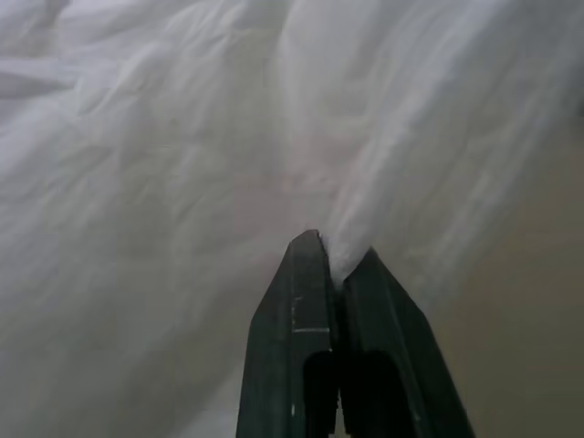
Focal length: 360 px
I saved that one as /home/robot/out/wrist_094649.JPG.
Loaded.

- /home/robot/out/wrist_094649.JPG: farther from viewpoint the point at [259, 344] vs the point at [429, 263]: The point at [429, 263]
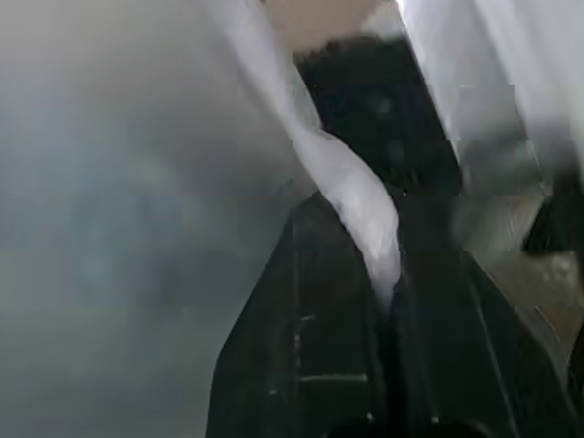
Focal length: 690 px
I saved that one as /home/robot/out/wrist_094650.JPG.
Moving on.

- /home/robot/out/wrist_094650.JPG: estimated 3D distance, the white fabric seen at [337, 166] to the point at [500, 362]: 3.1cm
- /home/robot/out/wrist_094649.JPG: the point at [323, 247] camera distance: 7.7cm
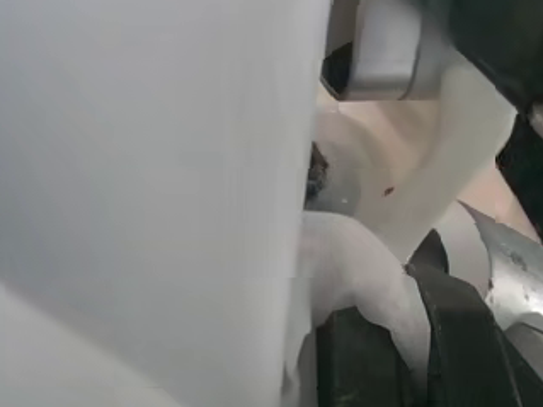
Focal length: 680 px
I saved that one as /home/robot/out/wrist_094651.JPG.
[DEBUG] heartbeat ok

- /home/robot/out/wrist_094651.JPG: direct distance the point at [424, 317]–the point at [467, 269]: 9.9cm
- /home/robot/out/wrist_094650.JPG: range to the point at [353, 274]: 7.1cm
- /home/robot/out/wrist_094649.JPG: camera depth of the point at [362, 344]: 6.1cm
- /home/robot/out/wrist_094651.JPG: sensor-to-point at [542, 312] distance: 17.0cm
